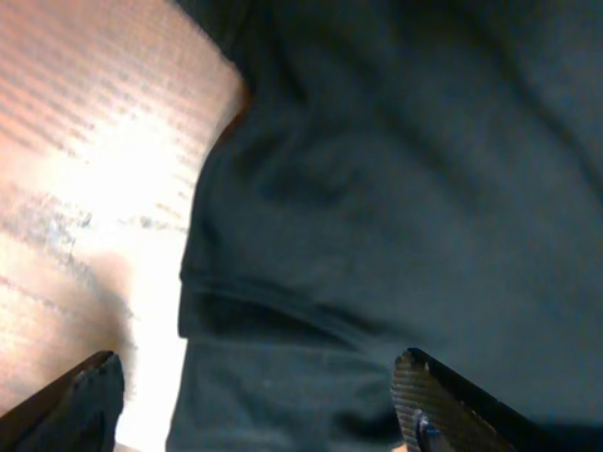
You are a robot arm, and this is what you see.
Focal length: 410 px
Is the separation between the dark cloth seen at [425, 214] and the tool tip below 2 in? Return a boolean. False
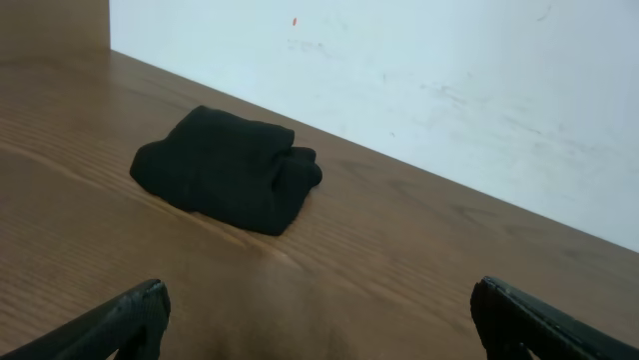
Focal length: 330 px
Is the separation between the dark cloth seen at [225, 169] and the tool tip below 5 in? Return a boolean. False
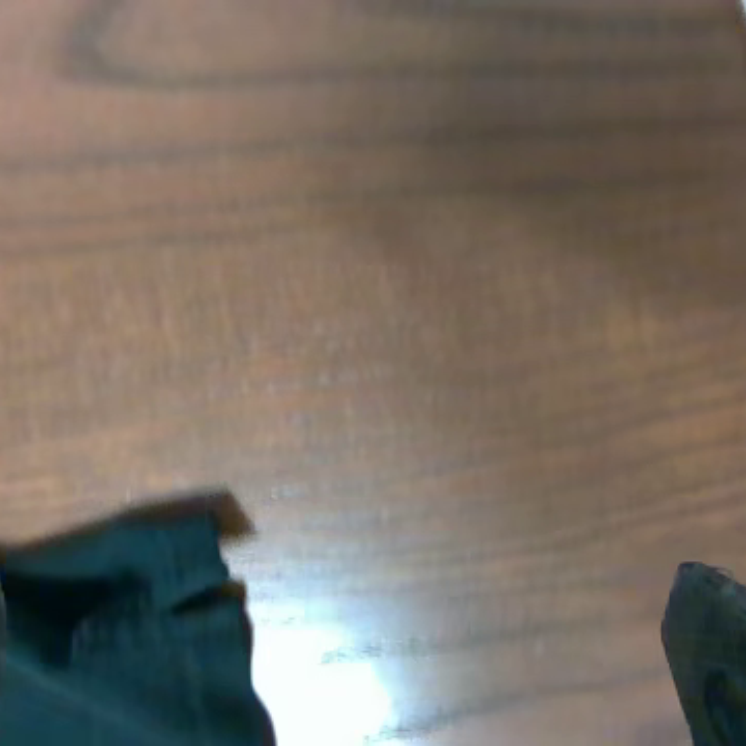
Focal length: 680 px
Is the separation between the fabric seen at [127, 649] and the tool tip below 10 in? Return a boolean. True
